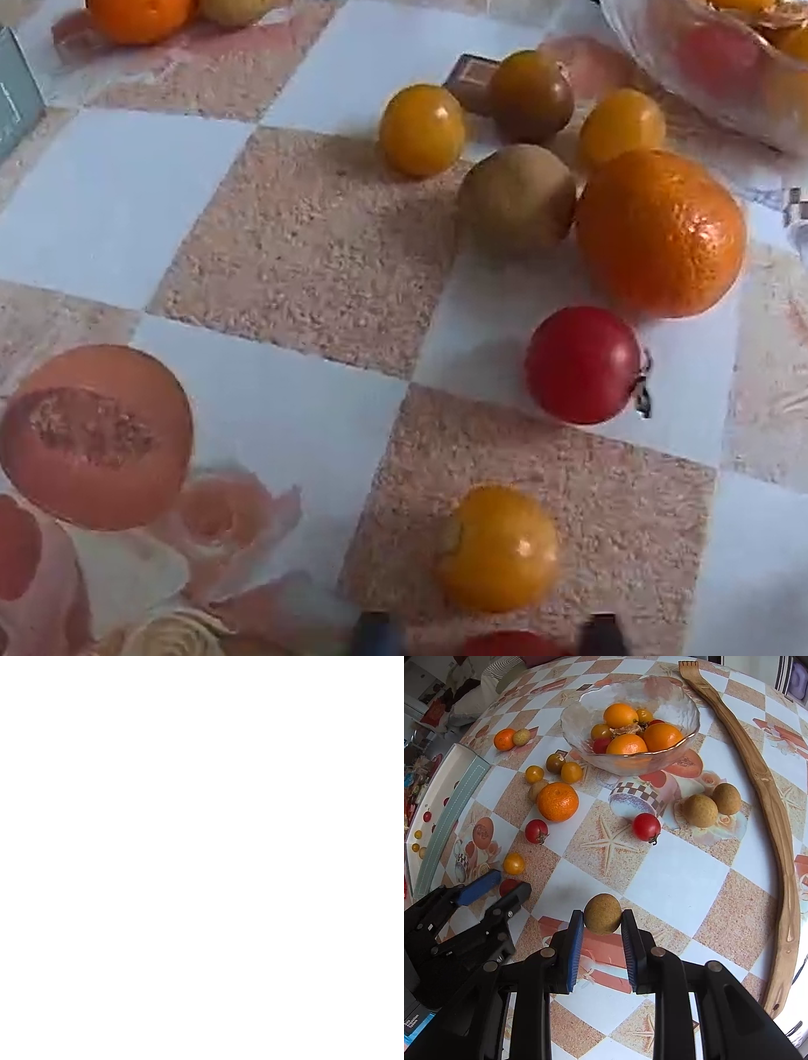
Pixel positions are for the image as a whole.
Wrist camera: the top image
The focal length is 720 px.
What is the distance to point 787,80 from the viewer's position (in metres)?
0.141

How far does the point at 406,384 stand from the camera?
14.7 cm

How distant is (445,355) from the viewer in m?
0.150

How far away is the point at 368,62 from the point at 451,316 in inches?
3.61

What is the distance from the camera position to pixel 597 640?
10.3cm

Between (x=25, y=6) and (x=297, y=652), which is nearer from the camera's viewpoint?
(x=297, y=652)

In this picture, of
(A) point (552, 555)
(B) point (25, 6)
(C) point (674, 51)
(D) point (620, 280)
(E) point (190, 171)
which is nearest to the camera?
(A) point (552, 555)

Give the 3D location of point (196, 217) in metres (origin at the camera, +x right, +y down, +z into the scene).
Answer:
(-0.052, -0.029, 0.175)

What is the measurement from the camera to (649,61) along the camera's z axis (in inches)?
6.90

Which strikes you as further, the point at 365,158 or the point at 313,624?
the point at 365,158

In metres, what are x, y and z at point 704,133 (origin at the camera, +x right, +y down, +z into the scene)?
(0.081, -0.057, 0.183)

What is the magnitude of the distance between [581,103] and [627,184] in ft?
0.213

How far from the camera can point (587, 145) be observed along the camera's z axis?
0.167 m

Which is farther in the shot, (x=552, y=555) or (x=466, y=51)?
(x=466, y=51)

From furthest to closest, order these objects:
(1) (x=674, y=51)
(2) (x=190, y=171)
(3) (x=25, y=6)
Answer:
(3) (x=25, y=6) → (2) (x=190, y=171) → (1) (x=674, y=51)

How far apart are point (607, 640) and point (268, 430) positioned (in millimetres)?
78

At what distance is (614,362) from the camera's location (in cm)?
12.7

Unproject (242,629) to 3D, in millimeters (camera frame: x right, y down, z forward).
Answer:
(-32, 55, 124)

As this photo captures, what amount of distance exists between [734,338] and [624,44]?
9.3cm

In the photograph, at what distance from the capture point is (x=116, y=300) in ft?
0.540

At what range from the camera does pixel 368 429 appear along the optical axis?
14.3 centimetres

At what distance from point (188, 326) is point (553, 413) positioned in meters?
0.083

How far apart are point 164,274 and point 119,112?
0.070m
